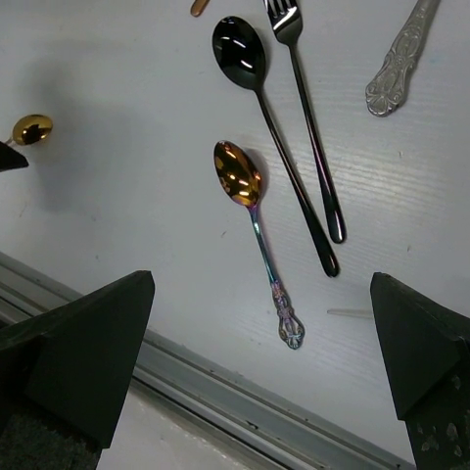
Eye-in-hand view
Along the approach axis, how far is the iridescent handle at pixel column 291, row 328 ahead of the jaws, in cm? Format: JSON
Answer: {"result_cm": 4.9}
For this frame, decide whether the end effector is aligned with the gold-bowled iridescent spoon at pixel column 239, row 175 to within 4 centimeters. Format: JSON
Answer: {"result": false}
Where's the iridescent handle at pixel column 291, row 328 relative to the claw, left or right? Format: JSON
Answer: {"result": "right"}
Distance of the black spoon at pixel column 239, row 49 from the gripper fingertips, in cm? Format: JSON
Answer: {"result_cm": 20.3}
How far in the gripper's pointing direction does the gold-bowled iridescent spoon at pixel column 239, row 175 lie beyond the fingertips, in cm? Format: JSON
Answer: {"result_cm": 13.5}
